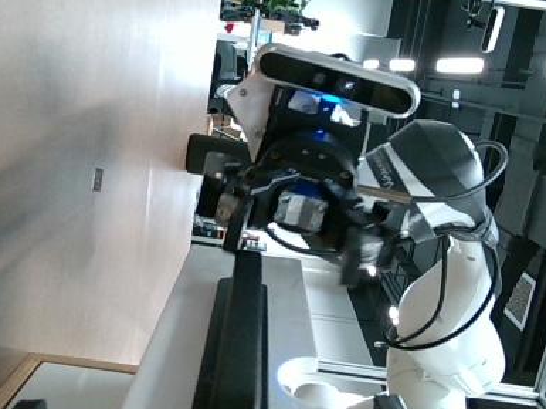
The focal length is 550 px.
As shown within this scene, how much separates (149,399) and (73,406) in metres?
0.230

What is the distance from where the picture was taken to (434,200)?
575mm

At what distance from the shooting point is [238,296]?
230mm

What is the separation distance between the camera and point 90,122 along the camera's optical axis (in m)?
0.499

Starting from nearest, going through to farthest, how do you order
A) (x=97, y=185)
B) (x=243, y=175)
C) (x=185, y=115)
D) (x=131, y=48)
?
(x=243, y=175) < (x=97, y=185) < (x=131, y=48) < (x=185, y=115)

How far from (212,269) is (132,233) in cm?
51.9

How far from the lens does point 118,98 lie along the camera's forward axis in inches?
23.41

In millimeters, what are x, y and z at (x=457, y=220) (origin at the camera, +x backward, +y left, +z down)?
(-624, -205, 18)

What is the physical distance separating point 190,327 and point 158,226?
81.5 cm

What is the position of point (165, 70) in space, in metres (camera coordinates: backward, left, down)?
(-0.853, 0.170, -0.210)

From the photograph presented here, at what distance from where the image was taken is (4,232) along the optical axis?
0.349 metres

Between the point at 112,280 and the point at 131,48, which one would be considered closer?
the point at 131,48

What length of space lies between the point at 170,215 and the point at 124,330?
413mm

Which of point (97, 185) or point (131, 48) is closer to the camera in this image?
point (97, 185)

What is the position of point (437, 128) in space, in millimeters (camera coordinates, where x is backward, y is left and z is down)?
(-634, -187, -87)

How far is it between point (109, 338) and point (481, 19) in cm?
128.4

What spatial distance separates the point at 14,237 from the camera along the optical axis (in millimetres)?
366

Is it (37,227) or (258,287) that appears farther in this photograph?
(37,227)

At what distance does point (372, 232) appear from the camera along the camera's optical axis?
391mm

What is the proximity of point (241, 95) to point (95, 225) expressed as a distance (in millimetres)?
243

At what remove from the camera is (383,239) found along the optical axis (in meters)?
0.398

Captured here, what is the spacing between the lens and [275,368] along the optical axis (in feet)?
0.703

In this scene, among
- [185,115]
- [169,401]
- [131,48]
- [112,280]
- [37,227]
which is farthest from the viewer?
[185,115]
